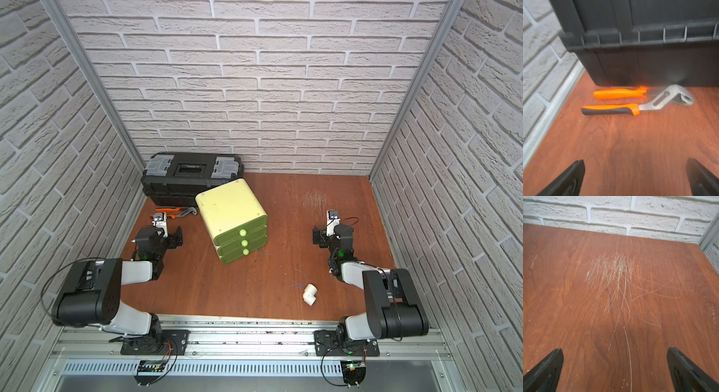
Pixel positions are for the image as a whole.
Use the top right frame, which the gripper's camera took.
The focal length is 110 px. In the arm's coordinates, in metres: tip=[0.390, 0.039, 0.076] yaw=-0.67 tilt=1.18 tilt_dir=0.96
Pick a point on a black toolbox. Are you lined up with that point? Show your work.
Black toolbox: at (676, 51)
Spot straight below the gripper: (644, 176)
Error right in the image: about 0.062 m
Error up in the image: about 0.134 m
Image right, in the arm's axes = (cos(yaw), sin(yaw)) = (cos(-0.67), sin(-0.67)) = (0.784, -0.621)
Image up, in the arm's axes = (-sin(yaw), cos(yaw)) = (0.621, 0.784)
Move = error right * image right + error up * image up = 0.062 * (0.784, -0.621) + 0.134 * (0.621, 0.784) = (0.132, 0.067) m
Target = tip + move = (0.390, 0.039) + (0.132, 0.067) = (0.522, 0.106) m
Length of the move = sqrt(0.132^2 + 0.067^2) = 0.148 m
Lined up (within 0.02 m)? 0.148 >= 0.02, so no
